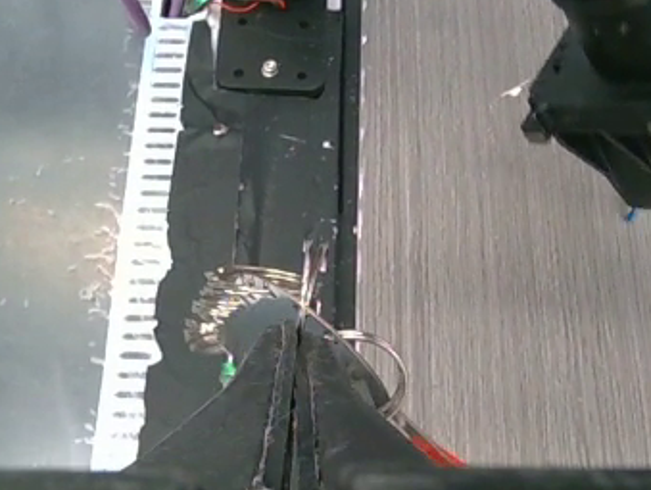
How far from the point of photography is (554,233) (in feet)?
1.483

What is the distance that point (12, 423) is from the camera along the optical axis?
0.394m

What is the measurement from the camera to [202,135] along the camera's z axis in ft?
1.518

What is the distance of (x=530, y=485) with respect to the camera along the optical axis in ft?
0.113

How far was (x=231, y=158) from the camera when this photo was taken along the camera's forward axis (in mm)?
458

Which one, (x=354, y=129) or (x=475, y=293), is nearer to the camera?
(x=475, y=293)

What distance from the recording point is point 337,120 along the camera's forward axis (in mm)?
473

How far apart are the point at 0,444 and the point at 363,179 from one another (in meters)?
0.253

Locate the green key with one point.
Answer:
(227, 369)

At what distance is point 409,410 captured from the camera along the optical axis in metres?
0.409

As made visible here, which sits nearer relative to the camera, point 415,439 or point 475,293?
point 415,439

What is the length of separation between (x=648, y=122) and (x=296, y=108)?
25.9 centimetres

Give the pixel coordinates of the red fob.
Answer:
(436, 454)

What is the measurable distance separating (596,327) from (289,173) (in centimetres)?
20.0

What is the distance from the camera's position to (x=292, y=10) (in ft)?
1.619

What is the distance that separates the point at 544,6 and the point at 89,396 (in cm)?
38.5

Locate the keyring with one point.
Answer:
(367, 358)

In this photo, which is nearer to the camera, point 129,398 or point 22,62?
point 129,398

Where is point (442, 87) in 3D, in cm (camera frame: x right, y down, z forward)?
(7.5, -10.1, 48.7)

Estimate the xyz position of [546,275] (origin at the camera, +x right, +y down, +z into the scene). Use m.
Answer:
(0.129, 0.018, 0.442)
